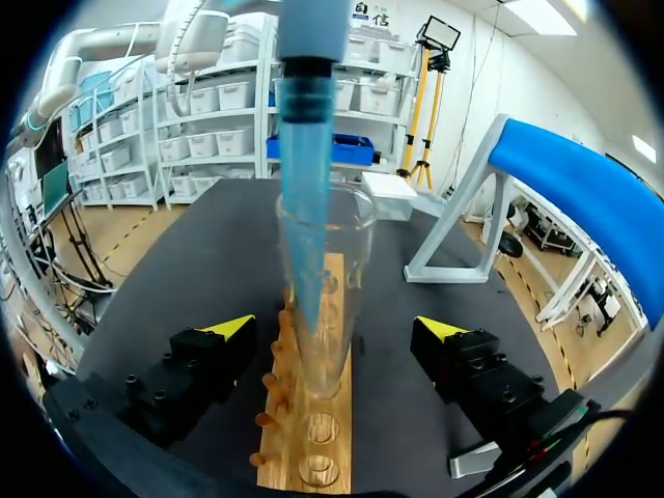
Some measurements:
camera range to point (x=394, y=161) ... 188 centimetres
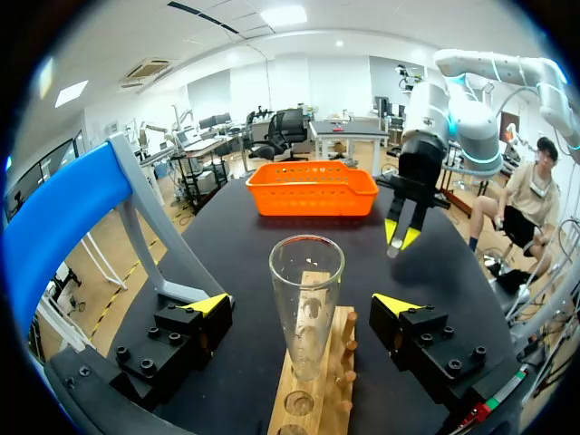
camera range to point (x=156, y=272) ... 25 centimetres
